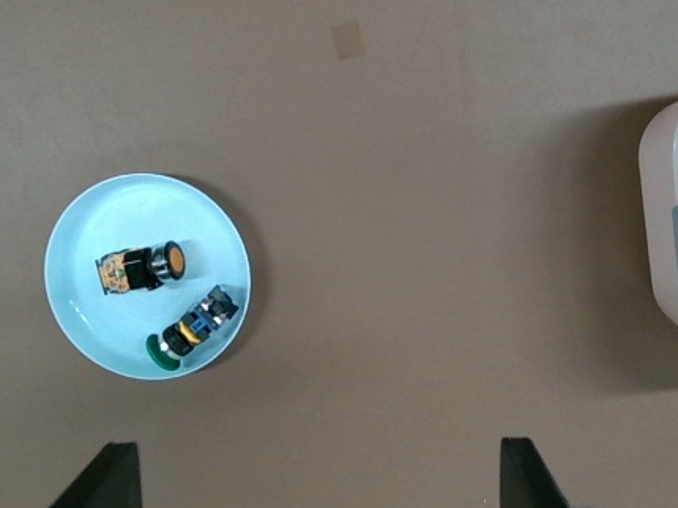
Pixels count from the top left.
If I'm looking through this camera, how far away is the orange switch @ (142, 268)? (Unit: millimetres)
528 millimetres

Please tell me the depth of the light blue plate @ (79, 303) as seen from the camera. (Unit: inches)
22.5 inches

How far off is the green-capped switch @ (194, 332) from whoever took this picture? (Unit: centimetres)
52.7 centimetres

